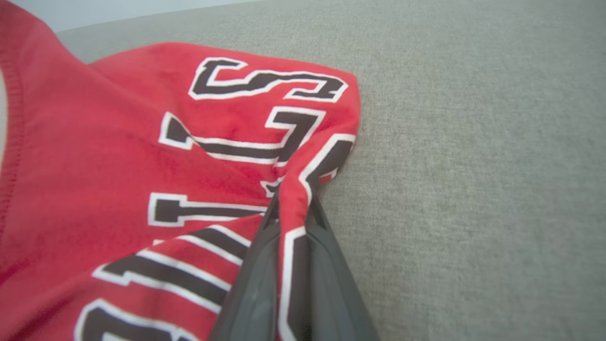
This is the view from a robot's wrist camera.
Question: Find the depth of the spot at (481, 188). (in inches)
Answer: About 3.7 inches.

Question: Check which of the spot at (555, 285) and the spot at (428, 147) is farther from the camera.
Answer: The spot at (428, 147).

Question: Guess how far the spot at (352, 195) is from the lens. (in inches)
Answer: About 3.9 inches.

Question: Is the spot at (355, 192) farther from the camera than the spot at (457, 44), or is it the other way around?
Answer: The spot at (457, 44).

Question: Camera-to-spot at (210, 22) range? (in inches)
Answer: About 9.2 inches.

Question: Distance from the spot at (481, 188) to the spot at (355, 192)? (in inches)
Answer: About 2.0 inches.

